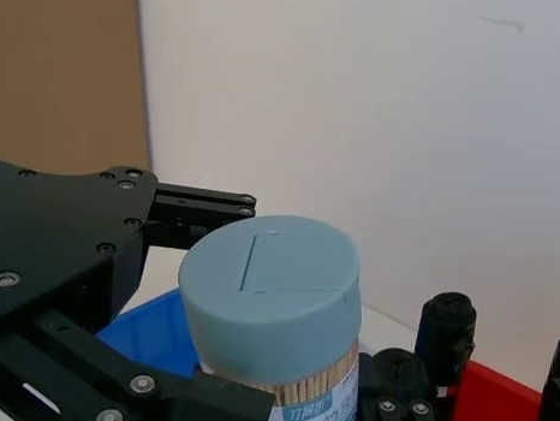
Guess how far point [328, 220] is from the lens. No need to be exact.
63 centimeters
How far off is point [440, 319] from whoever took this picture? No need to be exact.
34 centimeters
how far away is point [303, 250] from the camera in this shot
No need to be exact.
13 centimeters
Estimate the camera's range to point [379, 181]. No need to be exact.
56 centimeters
